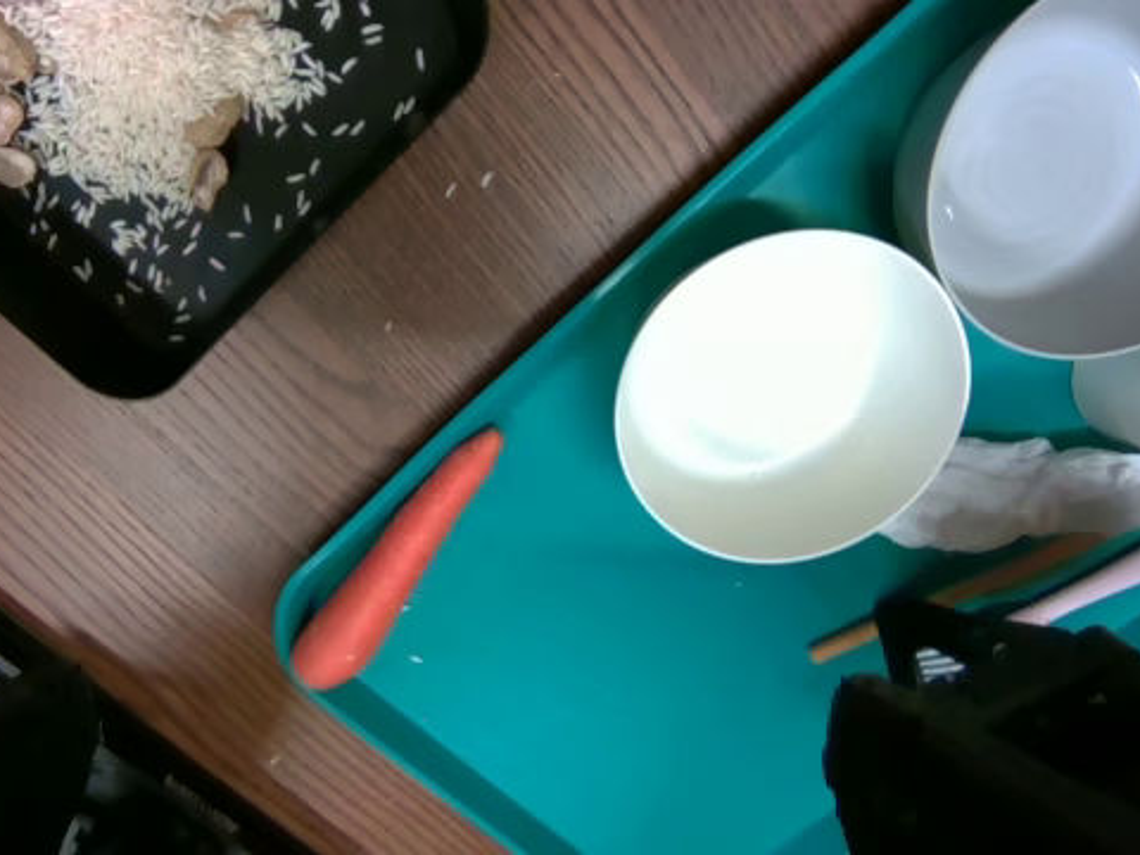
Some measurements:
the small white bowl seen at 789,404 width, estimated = 116 mm
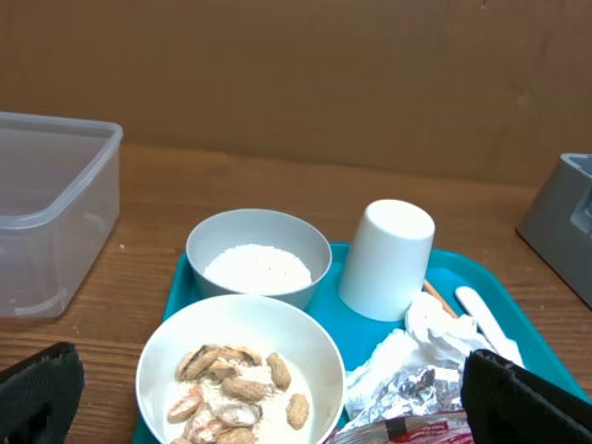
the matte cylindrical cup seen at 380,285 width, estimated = 62 mm
